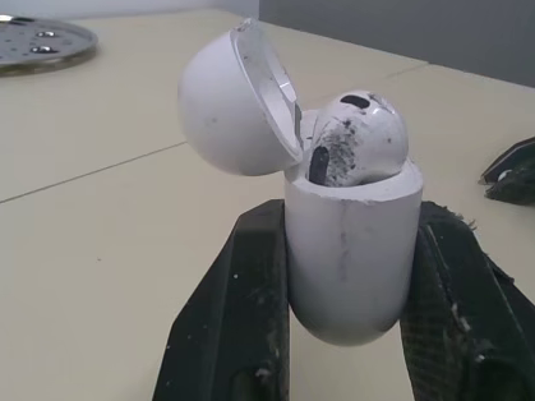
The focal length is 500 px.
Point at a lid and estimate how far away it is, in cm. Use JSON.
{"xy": [239, 111], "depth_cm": 7.0}
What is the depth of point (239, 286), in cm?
6.6
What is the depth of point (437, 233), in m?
0.076
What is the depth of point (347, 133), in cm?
7.0
